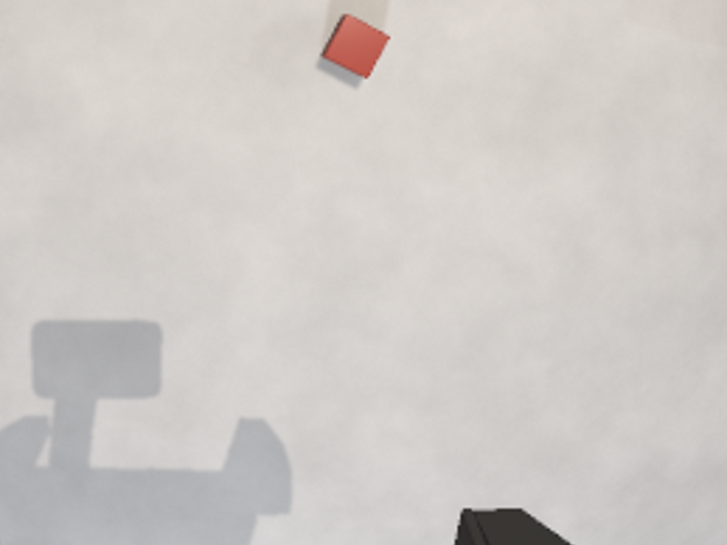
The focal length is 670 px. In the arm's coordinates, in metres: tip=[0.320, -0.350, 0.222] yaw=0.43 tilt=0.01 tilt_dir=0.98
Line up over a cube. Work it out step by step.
Cube: at (355, 46)
Going straight down, the gripper lands at: (242, 184)
Gap right in the image ≈ 0.056 m
Gap up in the image ≈ 0.077 m
Image right, in the arm's axes = (cos(yaw), sin(yaw)) = (cos(0.43), sin(0.43)) = (0.909, 0.417)
Image up, in the arm's axes = (-sin(yaw), cos(yaw)) = (-0.417, 0.909)
Move = gap right * image right + gap up * image up = 0.056 * (0.909, 0.417) + 0.077 * (-0.417, 0.909) = (0.019, 0.093) m
New position = tip + move = (0.320, -0.350) + (0.019, 0.093) = (0.339, -0.257) m
Length of the move = sqrt(0.019^2 + 0.093^2) = 0.095 m
Already lined up (within 0.02 m)? 0.095 >= 0.02, so no
